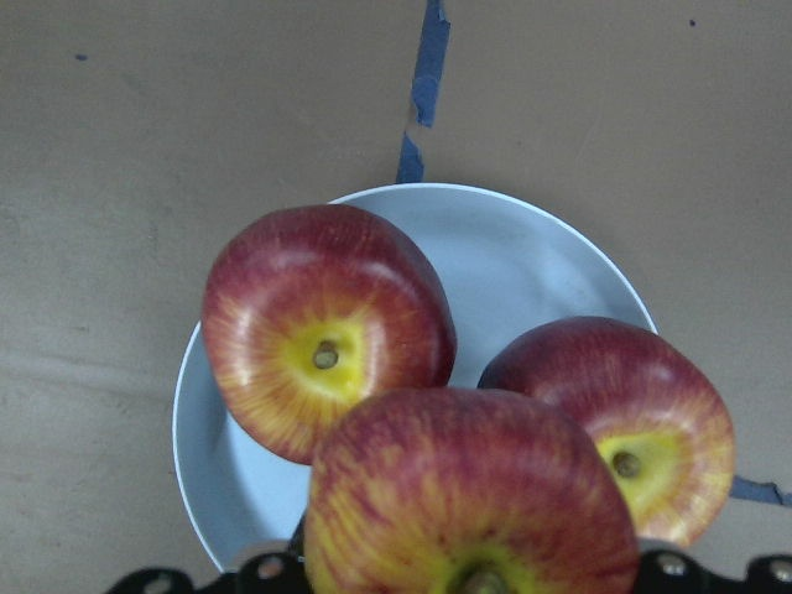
I want to know how far the plate @ 517,271 is from the camera.
approximately 214 millimetres

The gripper needs to line up with the apple @ 326,314; what side-to-side move does that take?
left 31 millimetres

am I lined up on the plate @ 517,271 to within 30 millimetres
Yes or no?
no

